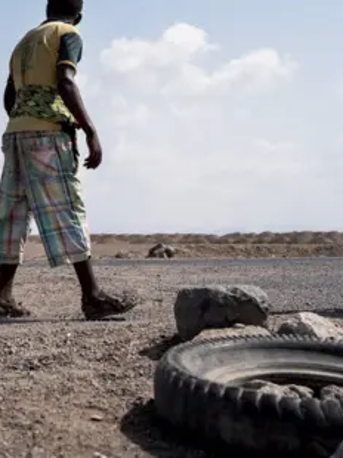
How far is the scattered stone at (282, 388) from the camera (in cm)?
243.9
